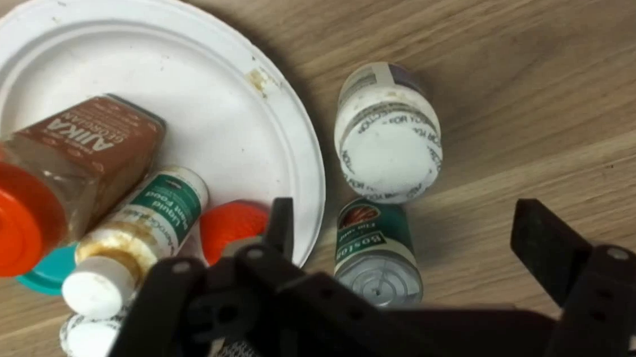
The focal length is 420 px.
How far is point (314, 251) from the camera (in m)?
0.282
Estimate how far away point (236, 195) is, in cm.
26.7
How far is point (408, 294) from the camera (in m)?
0.210
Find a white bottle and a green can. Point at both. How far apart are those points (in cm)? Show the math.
White bottle: pixel (140, 236), depth ≈ 19.6 cm
Green can: pixel (376, 267), depth ≈ 20.7 cm
Difference in the image plane ≈ 11.4 cm
Depth difference = 20.7 - 19.6 = 1.1 cm
Straight-line distance = √(difference in the image plane² + depth difference²) = √(11.4² + 1.1²) = 11.5 cm
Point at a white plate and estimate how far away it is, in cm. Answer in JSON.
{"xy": [91, 41], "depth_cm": 22.6}
